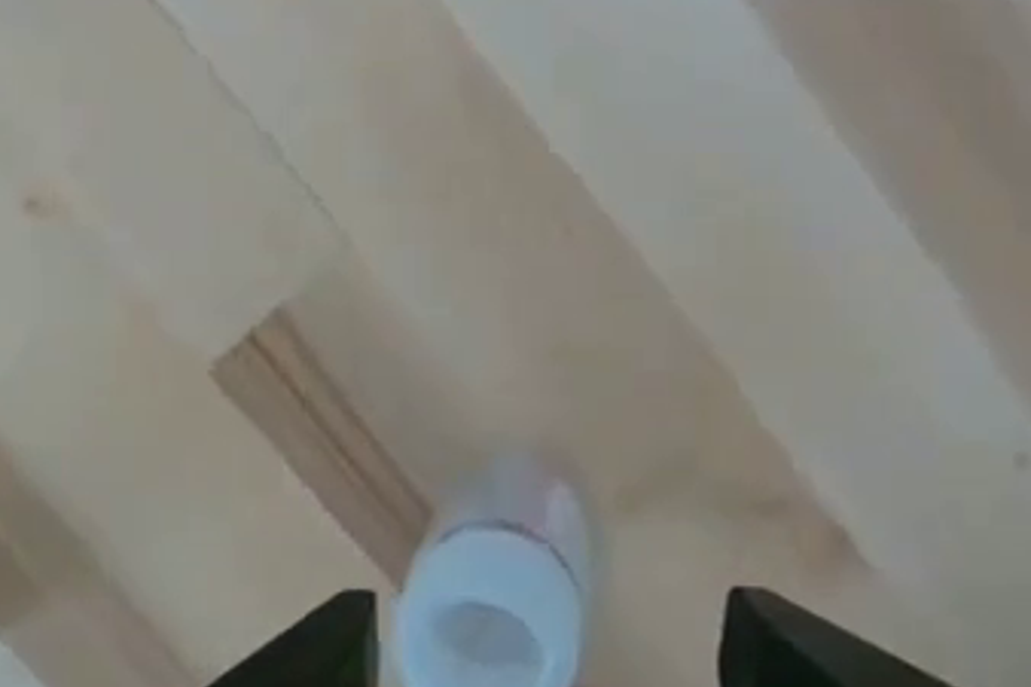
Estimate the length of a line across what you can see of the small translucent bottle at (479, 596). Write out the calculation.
Real span ≈ 2.9 cm
Endpoints: (401, 596), (590, 596)
Span in the image = 590 - 401 = 189 px
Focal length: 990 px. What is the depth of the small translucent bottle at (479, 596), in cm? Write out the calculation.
Distance = focal length * real span / span in the image = 990 * 2.9 / 189 = 15.2 cm
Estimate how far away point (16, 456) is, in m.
0.23
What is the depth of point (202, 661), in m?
0.23
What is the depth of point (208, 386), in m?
0.21
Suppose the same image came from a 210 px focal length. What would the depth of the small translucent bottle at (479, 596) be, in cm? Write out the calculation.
Distance = focal length * real span / span in the image = 210 * 2.9 / 189 = 3.2 cm
